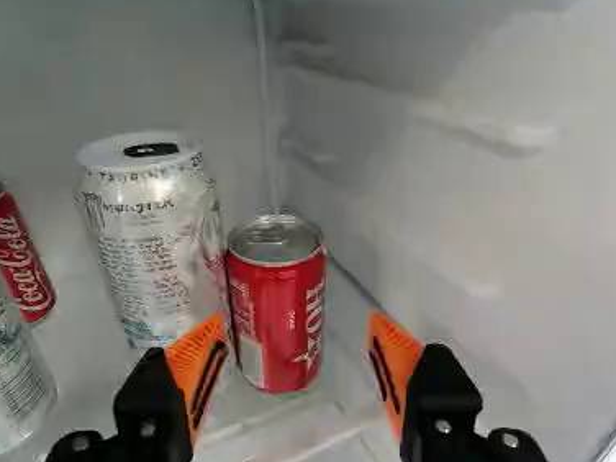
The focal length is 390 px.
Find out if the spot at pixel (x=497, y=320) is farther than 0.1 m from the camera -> Yep.
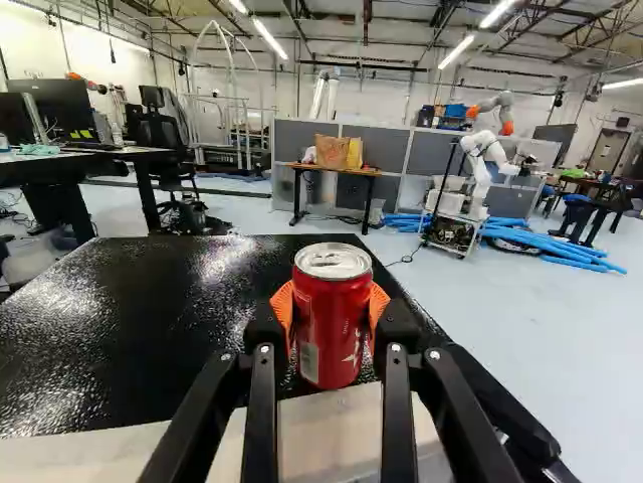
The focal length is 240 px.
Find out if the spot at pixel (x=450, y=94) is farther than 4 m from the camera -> Yep.
